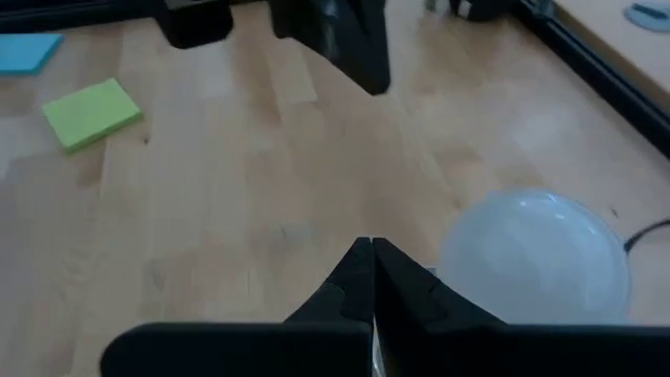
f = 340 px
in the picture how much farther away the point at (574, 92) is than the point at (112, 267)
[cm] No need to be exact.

That's about 11 cm.

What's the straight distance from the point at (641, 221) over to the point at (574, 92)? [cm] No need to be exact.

Roughly 16 cm in a straight line.

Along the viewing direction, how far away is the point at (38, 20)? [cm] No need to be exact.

Roughly 44 cm.

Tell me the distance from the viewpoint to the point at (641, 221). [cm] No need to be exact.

Depth: 28 cm.

